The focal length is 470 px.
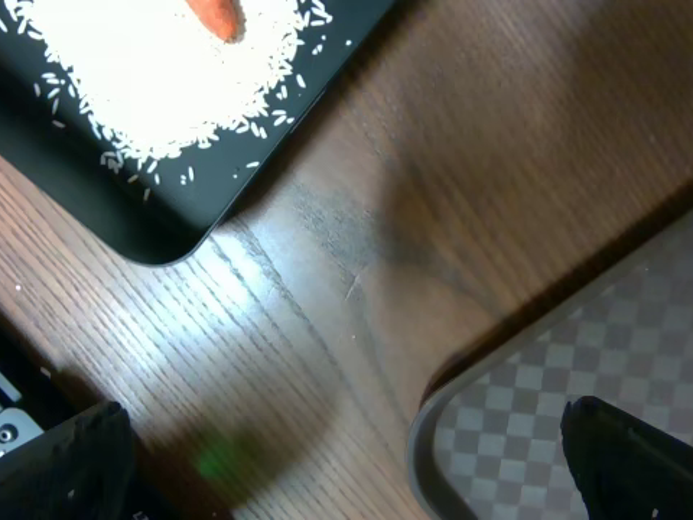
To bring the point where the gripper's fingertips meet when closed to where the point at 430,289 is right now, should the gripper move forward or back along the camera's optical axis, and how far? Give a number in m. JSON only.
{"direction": "forward", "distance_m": 0.130}

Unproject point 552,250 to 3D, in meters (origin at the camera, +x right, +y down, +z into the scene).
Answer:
(0.096, -0.004, 0.218)

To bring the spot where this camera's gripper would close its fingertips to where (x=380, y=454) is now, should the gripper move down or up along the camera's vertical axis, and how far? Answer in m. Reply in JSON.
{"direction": "down", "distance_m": 0.066}

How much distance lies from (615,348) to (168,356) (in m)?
0.220

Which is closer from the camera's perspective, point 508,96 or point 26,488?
point 26,488

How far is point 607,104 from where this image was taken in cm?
20.6

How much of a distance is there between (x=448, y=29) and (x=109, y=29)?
0.501 feet

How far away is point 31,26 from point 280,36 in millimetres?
118

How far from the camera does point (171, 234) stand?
0.224 m

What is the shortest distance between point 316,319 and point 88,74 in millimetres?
157

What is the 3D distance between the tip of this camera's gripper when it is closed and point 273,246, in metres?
0.142

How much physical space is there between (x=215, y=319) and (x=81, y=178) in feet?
0.298

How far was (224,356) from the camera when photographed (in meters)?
0.238

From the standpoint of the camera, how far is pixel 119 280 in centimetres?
23.6

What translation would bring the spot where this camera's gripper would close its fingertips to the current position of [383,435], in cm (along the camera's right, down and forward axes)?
(2.0, 5.6, 14.4)

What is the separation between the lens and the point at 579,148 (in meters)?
0.210

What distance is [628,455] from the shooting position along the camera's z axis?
0.076 meters

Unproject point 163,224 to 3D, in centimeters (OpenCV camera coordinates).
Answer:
(-8.8, -1.7, 22.4)

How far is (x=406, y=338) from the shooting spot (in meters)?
0.230

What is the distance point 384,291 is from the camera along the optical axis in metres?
0.227

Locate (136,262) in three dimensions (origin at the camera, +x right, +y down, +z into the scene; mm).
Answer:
(-86, 1, 191)

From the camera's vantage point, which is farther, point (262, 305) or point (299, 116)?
point (262, 305)

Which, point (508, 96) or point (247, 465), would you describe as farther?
point (247, 465)

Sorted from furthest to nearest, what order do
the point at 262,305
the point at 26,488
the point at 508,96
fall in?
1. the point at 262,305
2. the point at 508,96
3. the point at 26,488

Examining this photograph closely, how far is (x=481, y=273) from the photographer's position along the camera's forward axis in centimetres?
22.2

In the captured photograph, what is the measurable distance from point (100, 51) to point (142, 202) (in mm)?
71

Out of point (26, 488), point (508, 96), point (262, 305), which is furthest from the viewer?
point (262, 305)
